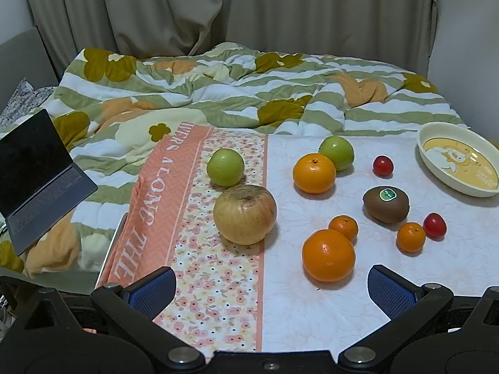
Judging by the image, how wide do you think the green apple at (226, 166) is in m? Answer: 0.051
Is the laptop at (30, 175) or the cream oval dish at (459, 157) the nearer one? Answer: cream oval dish
what is distance between the laptop at (30, 175) and the kiwi at (386, 202)
In m, please. Answer: 0.920
So how far away from us is the green apple at (226, 166) in this picture in m? Answer: 0.403
